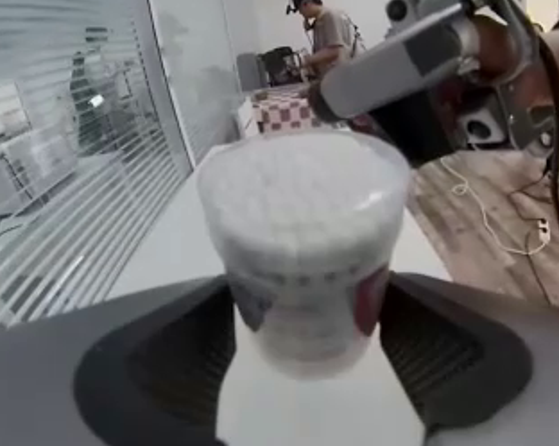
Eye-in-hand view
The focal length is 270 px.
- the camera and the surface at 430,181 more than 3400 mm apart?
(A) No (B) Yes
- (A) No
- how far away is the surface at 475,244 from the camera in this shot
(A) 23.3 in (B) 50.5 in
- (B) 50.5 in
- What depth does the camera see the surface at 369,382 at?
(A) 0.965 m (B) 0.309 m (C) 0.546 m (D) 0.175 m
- (B) 0.309 m
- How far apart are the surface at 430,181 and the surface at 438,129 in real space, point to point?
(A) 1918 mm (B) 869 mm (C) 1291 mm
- (A) 1918 mm
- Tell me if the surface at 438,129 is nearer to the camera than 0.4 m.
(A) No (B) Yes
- (B) Yes
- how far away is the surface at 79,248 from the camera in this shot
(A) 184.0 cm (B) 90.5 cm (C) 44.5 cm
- (C) 44.5 cm
